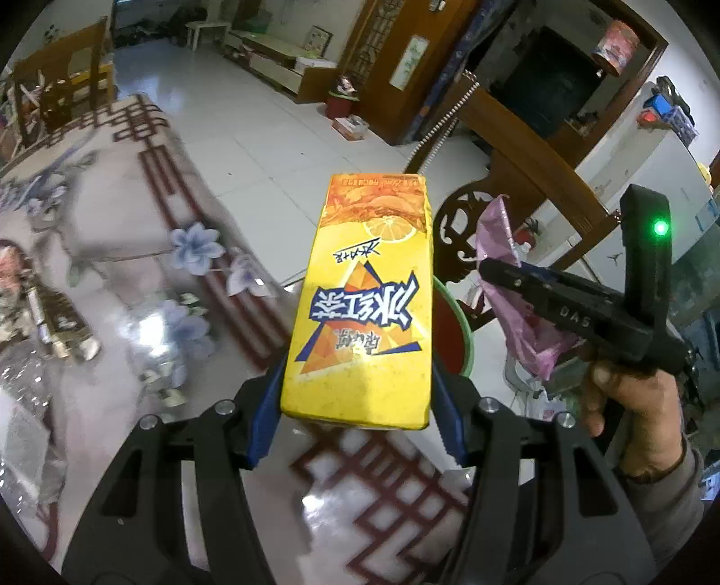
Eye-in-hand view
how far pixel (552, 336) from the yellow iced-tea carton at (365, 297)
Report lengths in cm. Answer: 14.8 cm
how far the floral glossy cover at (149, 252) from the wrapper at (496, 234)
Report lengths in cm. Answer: 31.8 cm
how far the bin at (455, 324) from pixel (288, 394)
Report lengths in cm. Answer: 39.1 cm
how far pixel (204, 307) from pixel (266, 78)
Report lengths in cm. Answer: 287.2 cm
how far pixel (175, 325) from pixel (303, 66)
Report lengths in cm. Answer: 246.8 cm
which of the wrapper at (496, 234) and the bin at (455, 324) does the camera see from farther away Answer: the bin
